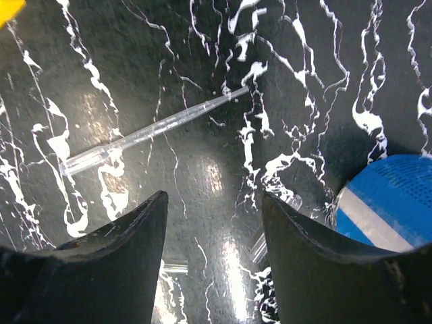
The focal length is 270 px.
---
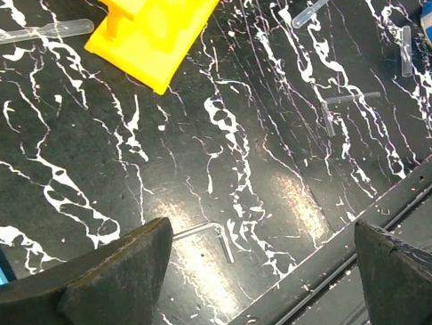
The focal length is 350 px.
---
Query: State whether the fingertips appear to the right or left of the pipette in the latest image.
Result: left
